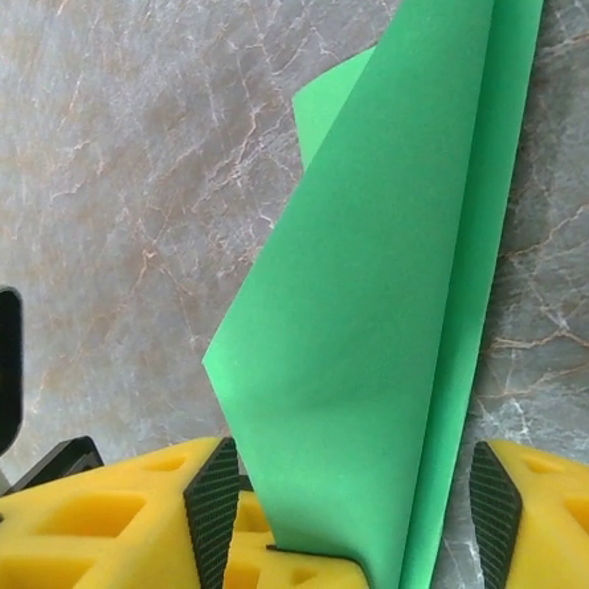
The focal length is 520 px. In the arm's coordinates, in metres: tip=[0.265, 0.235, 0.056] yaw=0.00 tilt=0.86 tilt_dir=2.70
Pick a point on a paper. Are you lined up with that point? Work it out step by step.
Paper: at (340, 358)
Going straight down, the gripper lands at: (412, 434)
Error right in the picture ≈ -0.007 m
Error up in the picture ≈ 0.017 m
Picture right, in the arm's axes = (cos(yaw), sin(yaw)) = (cos(0.00), sin(0.00)) = (1.000, 0.000)
Picture up, in the arm's axes = (-sin(yaw), cos(yaw)) = (0.000, 1.000)
Move = error right × picture right + error up × picture up = -0.007 × (1.000, 0.000) + 0.017 × (0.000, 1.000) = (-0.007, 0.017) m
Target = tip + move = (0.265, 0.235) + (-0.007, 0.017) = (0.258, 0.252) m
Length of the move = √((-0.007)² + 0.017²) = 0.018 m
Lined up (within 0.02 m)? 0.018 < 0.02, so yes
